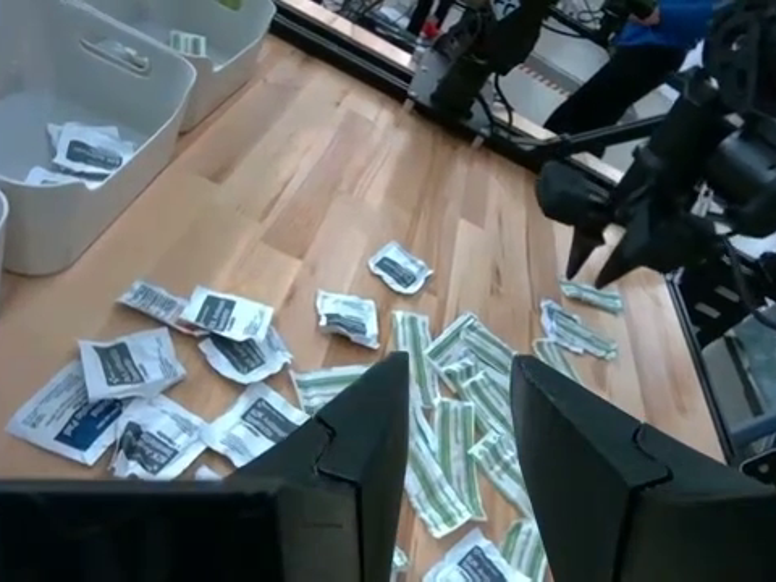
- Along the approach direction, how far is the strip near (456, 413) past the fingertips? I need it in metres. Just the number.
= 0.244
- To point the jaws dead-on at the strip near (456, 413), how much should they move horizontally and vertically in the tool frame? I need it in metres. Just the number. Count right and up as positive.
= (0.017, -0.162)
